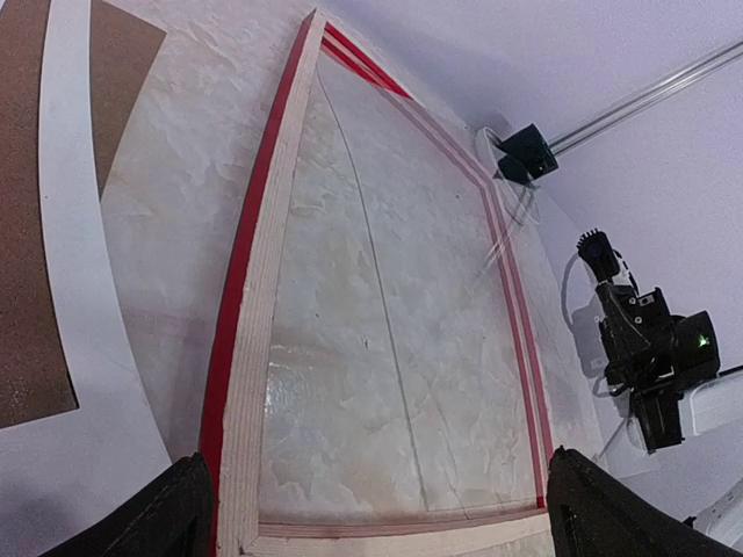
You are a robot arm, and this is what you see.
<question>Which gripper-frame move puts the fingers right at the brown backing board seen at x=37, y=391?</question>
<answer>The brown backing board seen at x=37, y=391 is 0.105 metres left, 0.014 metres up and 0.007 metres forward.</answer>
